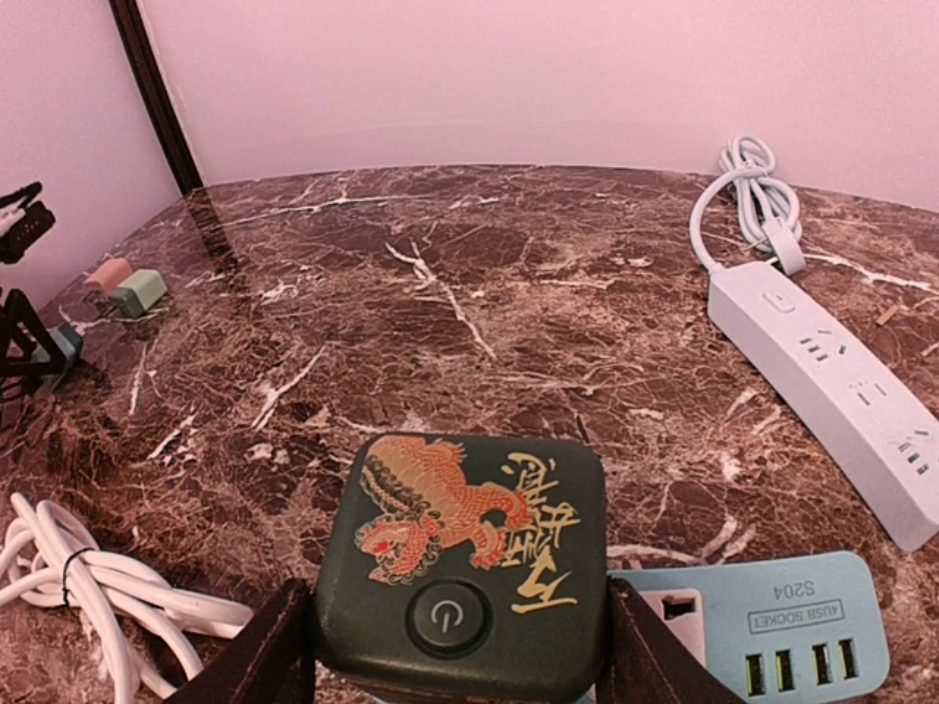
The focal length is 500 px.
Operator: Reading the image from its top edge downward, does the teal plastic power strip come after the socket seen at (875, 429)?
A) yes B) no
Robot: A) yes
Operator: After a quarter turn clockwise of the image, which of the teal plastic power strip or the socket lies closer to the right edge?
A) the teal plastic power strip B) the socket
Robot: B) the socket
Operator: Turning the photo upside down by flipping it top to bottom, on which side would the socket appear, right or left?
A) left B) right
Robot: B) right
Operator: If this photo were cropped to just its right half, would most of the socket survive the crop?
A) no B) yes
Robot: B) yes
